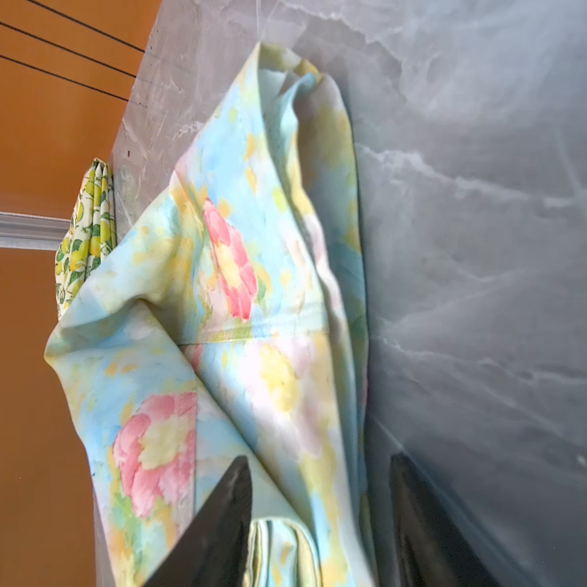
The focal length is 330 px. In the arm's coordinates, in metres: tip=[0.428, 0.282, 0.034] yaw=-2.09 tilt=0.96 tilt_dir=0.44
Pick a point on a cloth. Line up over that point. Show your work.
Cloth: at (206, 351)
Going straight down, the gripper lands at: (334, 464)
Gap right in the image ≈ -0.090 m
Gap up in the image ≈ 0.020 m
Image right, in the arm's axes = (cos(yaw), sin(yaw)) = (cos(-2.09), sin(-2.09)) = (-0.496, -0.868)
Image up, in the arm's axes = (-sin(yaw), cos(yaw)) = (0.868, -0.496)
Move = gap right · image right + gap up · image up = -0.090 · (-0.496, -0.868) + 0.020 · (0.868, -0.496) = (0.062, 0.068) m
Target = tip + move = (0.428, 0.282) + (0.062, 0.068) = (0.490, 0.350) m
Distance to move = √(0.062² + 0.068²) = 0.092 m
Lined up to begin with (within 0.02 m)? 0.092 ≥ 0.02, so no
